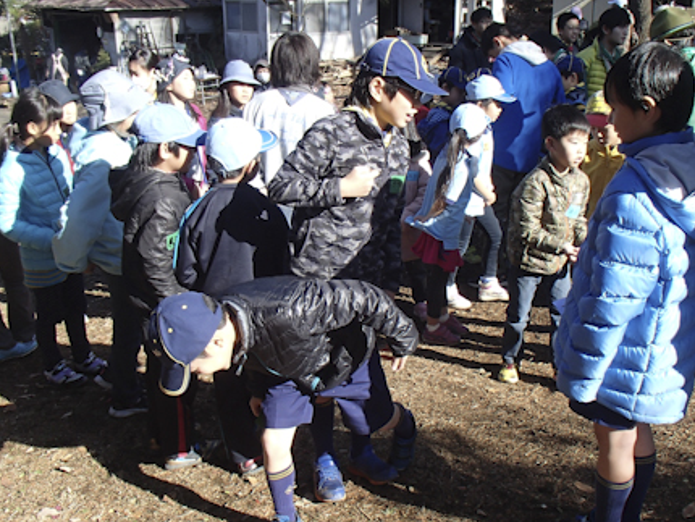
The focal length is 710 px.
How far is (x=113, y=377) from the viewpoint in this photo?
14.4 feet

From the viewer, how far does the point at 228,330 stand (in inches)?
107

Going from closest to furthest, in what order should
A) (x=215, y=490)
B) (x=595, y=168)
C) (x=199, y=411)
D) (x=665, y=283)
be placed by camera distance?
(x=665, y=283) < (x=215, y=490) < (x=199, y=411) < (x=595, y=168)

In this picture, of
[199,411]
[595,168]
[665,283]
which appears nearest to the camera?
[665,283]

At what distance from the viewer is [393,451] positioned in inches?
146

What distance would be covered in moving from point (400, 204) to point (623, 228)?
5.38 ft

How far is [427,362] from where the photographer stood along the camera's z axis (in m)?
5.08

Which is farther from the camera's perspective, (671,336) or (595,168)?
(595,168)

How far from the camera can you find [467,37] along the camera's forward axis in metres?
8.84

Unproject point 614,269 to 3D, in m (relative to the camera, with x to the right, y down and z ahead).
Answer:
(0.92, 0.03, 2.49)

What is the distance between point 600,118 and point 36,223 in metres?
4.22

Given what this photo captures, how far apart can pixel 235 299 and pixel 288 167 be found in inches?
33.7

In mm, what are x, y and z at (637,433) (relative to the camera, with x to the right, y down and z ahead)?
(1122, 670, 2792)

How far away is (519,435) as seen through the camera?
408 cm

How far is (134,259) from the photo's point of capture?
11.8 ft

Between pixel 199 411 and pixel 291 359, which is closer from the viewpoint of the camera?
pixel 291 359

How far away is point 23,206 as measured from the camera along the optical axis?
454cm

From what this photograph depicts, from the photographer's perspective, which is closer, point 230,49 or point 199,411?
point 199,411

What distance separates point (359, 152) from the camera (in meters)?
3.42

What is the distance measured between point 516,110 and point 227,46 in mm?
26835

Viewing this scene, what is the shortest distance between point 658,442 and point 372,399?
167 centimetres

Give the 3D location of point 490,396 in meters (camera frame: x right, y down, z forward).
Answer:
(0.91, 0.87, 4.59)

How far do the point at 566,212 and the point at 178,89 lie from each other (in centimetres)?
319
